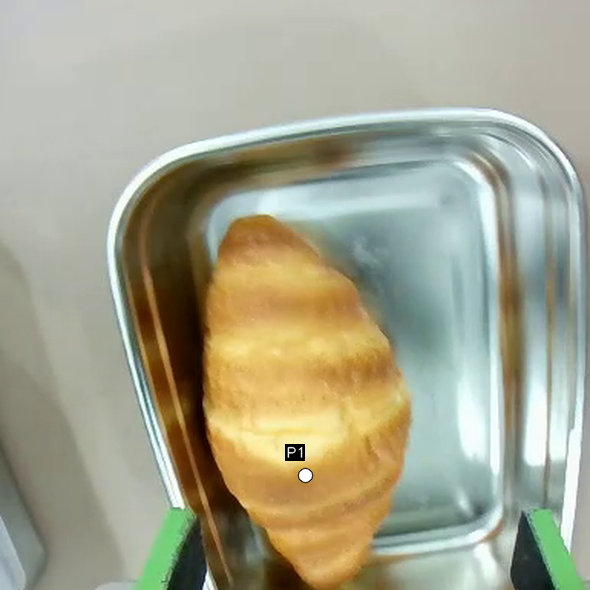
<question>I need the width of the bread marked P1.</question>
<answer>Best guess: 6.7 centimetres.</answer>
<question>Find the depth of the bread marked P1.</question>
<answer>About 16.7 centimetres.</answer>
